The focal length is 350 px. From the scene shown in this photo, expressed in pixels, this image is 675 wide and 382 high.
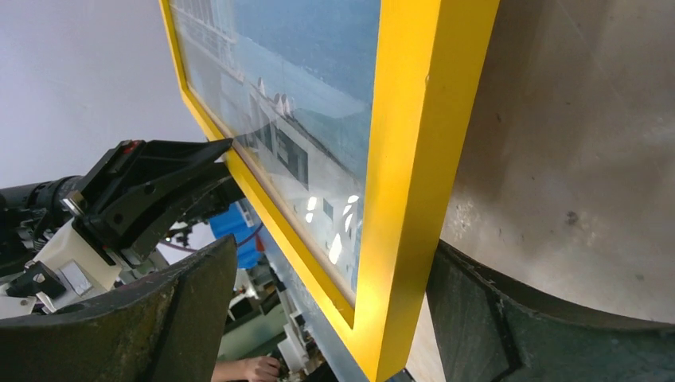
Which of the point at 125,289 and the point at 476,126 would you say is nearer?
the point at 125,289

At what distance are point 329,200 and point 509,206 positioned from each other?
3.30 inches

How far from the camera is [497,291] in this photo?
0.276 ft

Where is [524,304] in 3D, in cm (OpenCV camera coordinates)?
(4.1, 2.5, 7.6)

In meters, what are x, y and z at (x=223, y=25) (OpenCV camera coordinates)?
(-0.084, -0.124, 0.252)

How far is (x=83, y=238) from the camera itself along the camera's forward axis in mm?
237

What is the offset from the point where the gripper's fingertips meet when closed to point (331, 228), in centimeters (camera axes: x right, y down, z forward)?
(0.1, -0.2, 3.5)

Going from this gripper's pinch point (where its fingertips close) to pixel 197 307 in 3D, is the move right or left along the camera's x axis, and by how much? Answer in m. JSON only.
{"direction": "left", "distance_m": 0.037}

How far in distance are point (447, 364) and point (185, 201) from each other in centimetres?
26.2

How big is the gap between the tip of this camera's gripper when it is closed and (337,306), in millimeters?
48

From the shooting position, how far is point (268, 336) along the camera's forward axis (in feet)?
10.892

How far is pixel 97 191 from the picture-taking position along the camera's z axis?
259 mm

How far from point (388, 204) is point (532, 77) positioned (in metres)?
0.064

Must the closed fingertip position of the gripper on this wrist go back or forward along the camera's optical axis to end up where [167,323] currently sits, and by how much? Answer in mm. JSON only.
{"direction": "back", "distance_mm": 67}

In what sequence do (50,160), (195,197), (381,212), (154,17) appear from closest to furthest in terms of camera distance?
(381,212) < (195,197) < (154,17) < (50,160)

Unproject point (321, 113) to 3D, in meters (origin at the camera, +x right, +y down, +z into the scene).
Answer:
(-0.008, -0.038, 0.165)

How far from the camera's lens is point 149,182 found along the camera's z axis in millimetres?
269

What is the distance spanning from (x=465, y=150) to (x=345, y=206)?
0.061 m

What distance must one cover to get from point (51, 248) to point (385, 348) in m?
0.231

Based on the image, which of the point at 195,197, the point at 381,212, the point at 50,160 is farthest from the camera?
the point at 50,160

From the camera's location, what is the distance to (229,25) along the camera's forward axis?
242 mm

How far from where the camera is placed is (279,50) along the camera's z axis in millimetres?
188

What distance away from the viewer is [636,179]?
0.324 ft

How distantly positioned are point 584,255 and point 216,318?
0.435 feet

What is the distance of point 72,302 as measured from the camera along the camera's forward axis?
8.15 inches

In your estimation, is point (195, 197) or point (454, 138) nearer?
point (454, 138)
